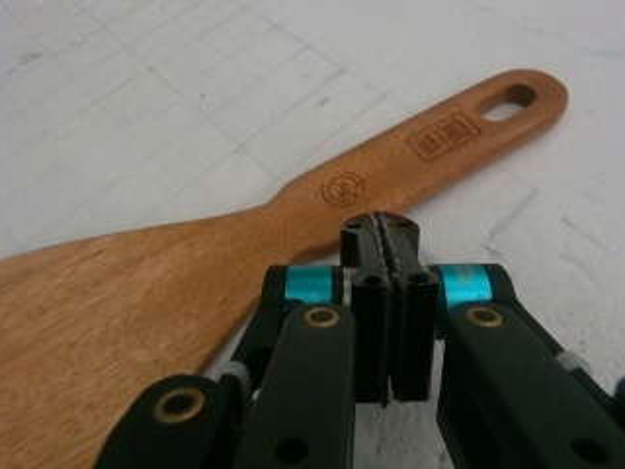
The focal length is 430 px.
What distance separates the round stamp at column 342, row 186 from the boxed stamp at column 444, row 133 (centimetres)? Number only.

3

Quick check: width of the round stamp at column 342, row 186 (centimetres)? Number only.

1

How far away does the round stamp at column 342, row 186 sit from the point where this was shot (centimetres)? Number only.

11

